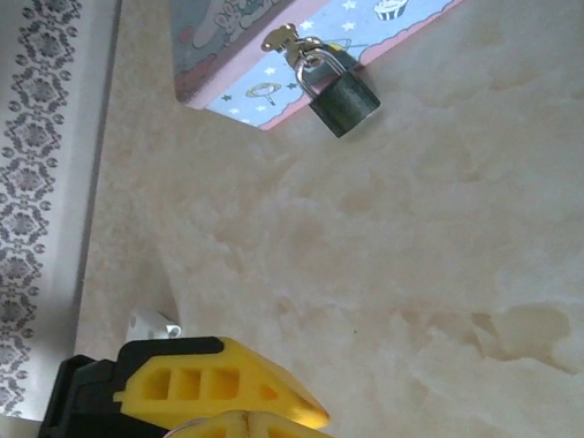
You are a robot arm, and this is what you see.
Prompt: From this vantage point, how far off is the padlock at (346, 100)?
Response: Approximately 10.2 inches

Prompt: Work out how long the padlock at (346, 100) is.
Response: Approximately 2.0 inches

